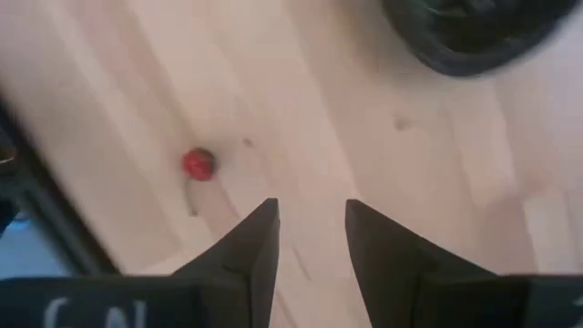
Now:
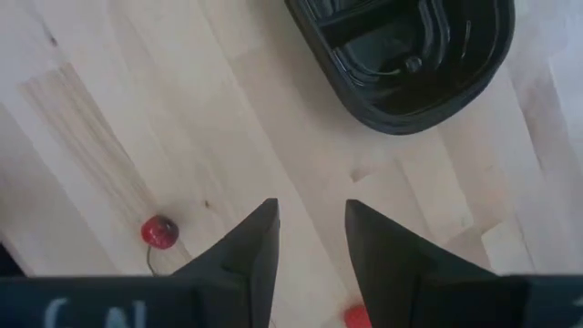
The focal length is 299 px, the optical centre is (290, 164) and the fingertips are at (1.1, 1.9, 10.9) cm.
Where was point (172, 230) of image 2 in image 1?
[212, 164]
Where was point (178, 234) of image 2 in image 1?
[217, 168]
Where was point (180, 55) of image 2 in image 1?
out of view
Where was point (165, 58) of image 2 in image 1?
out of view
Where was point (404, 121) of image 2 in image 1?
[465, 60]
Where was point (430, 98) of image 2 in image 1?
[500, 33]
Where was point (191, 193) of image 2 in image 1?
[232, 128]
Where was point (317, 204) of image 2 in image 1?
[358, 153]
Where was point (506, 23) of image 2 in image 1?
out of view
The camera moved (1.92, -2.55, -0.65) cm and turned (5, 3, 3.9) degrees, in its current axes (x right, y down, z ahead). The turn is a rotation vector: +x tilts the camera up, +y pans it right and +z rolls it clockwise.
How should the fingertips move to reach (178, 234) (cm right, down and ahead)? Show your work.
Match in image 1: (217, 168)
Lens distortion: small
Corrected for the turn = (217, 168) rotated by (-5, -3, -3.9) degrees = (201, 200)
Disparity in y = 200 - 234 = -34 px
Pixels from centre = 200 - 164 = 36 px
Depth = (focal length × move down - pixels from centre × move ahead) / disparity = (299 × (-2.55) - 36 × (-0.65)) / (-34) = (-762.45 - (-23.4)) / (-34) = -739.05 / (-34) = 21.7 cm
Right of the camera = (x - centre x) × depth / focal length = (178 - 290) × 21.7 / 299 = -8.1 cm
Down from the camera = (y - centre y) × depth / focal length = (234 - 164) × 21.7 / 299 = 5.1 cm
Offset = (right, down, depth) - fingertips = (-8.1, 5.1, 21.7) - (1.1, 1.9, 10.9) = (-9.2, 3.2, 10.8) cm
Between the fingers? no
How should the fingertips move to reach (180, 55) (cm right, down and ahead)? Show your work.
Match in image 1: out of view, so can't triangulate
Depth ≈ 20.9 cm
Right of the camera = (x - centre x) × depth / focal length = (180 - 290) × 20.9 / 299 = -7.7 cm
Down from the camera = (y - centre y) × depth / focal length = (55 - 164) × 20.9 / 299 = -7.6 cm
Offset = (right, down, depth) - fingertips = (-7.7, -7.6, 20.9) - (1.1, 1.9, 10.9) = (-8.8, -9.5, 10.0) cm
Between the fingers? no
